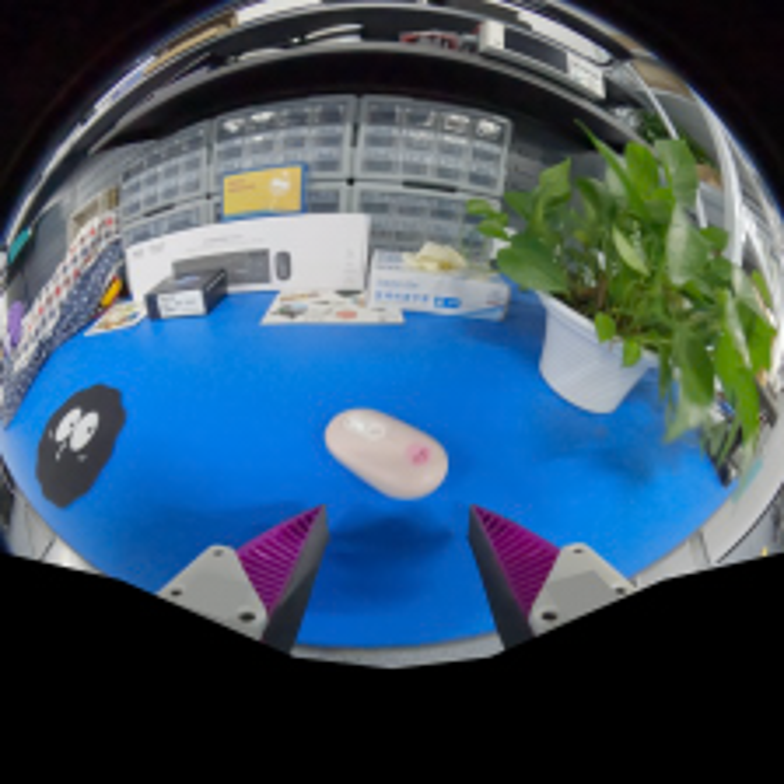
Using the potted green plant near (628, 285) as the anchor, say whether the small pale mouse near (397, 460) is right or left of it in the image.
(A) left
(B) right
(A)

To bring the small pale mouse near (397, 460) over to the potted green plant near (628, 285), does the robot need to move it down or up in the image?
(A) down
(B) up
(B)

